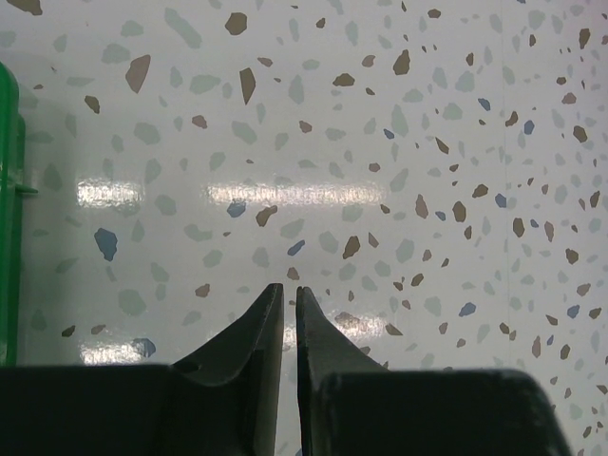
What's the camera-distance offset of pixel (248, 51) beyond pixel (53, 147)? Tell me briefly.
From the viewpoint, pixel (248, 51) is farther than pixel (53, 147) by approximately 4.0 centimetres.
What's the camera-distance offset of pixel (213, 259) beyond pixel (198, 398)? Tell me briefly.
From the viewpoint, pixel (213, 259) is farther than pixel (198, 398) by approximately 22.1 centimetres.
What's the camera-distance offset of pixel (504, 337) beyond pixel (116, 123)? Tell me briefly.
From the viewpoint, pixel (504, 337) is farther than pixel (116, 123) by approximately 10.3 centimetres.
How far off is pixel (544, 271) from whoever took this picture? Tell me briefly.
In camera coordinates, pixel (544, 271) has a depth of 36.4 centimetres.
